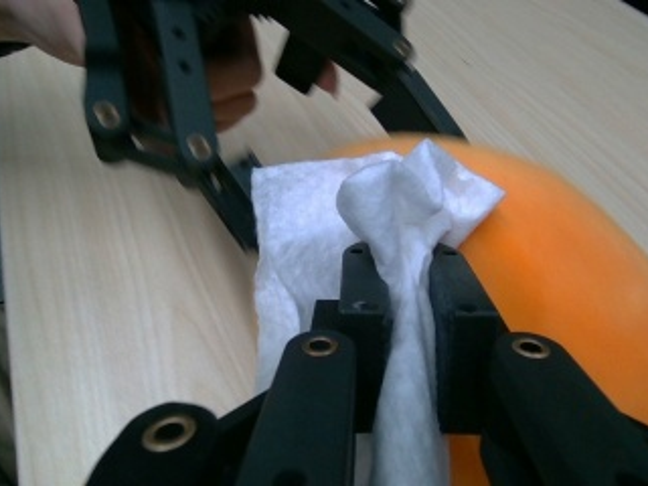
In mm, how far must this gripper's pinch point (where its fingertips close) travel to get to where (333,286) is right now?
19

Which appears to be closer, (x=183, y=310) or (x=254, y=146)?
(x=183, y=310)

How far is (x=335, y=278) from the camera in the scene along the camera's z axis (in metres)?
0.100

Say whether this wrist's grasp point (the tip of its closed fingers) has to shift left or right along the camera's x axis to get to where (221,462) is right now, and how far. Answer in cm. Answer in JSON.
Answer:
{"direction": "left", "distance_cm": 3.0}

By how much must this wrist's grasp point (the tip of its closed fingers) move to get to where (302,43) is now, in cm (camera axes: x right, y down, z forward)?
(-2.4, -8.2, 5.5)

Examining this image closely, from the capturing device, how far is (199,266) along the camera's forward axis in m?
0.228

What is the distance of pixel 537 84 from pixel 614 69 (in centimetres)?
8.9

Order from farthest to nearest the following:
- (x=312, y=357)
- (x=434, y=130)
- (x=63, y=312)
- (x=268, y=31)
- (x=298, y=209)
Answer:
(x=268, y=31), (x=63, y=312), (x=434, y=130), (x=298, y=209), (x=312, y=357)

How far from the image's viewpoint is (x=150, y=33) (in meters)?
0.133

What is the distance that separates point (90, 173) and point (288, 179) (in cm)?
19.9

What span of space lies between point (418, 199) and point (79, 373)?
0.559 feet

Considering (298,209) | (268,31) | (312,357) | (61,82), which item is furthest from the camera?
(268,31)

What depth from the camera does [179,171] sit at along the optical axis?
0.391ft

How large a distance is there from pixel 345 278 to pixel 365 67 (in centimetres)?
9.7

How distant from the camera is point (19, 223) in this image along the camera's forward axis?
0.241 m

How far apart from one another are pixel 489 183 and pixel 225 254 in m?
0.158

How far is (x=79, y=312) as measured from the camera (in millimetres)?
210

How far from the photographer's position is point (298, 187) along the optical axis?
11.2cm

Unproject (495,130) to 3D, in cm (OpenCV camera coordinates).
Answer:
(12.4, -8.1, 31.0)

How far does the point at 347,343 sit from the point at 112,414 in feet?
0.506

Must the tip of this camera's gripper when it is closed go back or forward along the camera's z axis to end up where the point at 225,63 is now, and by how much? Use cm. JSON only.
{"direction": "forward", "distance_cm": 5.7}

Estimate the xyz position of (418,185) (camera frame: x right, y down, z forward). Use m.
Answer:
(0.021, -0.013, 0.095)

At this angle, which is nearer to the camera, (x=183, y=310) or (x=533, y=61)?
(x=183, y=310)

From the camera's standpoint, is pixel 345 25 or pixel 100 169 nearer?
pixel 345 25

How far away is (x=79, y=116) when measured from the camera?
29.5cm

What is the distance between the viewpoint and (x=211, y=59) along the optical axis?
0.165 meters

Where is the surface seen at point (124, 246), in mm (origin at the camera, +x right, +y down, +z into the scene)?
(-102, 2, 234)
